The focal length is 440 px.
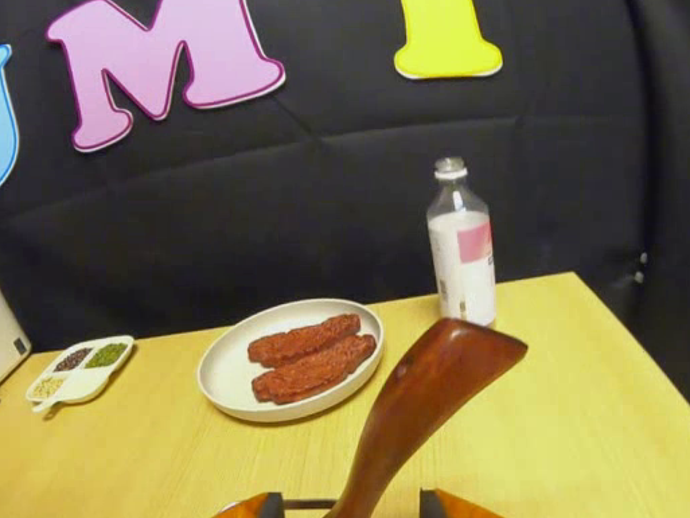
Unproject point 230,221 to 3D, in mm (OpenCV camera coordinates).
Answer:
(-168, -65, 623)

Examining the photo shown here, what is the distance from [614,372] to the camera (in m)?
0.307

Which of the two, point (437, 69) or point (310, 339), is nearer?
point (310, 339)

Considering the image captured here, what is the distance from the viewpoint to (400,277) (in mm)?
655

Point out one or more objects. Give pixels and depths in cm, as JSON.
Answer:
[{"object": "wooden table", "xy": [558, 460], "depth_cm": 23.8}, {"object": "brown wooden spoon", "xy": [410, 420], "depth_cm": 12.0}, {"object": "bottle", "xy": [460, 250], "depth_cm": 38.6}]

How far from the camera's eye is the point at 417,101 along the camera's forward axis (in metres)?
0.568

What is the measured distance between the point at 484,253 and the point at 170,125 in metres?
0.477

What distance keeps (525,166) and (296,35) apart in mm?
394

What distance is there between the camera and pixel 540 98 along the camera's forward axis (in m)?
0.566

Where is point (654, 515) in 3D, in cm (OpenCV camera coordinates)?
(19.3, 17.0, 16.5)

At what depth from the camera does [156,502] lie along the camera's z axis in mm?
270

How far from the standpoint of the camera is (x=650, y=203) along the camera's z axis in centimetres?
60.3

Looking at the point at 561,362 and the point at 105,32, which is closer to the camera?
the point at 561,362

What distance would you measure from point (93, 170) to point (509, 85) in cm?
64.6

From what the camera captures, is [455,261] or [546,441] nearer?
[546,441]

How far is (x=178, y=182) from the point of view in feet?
1.969

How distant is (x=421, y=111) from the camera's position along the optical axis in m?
0.573

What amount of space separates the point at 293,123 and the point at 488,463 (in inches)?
20.52
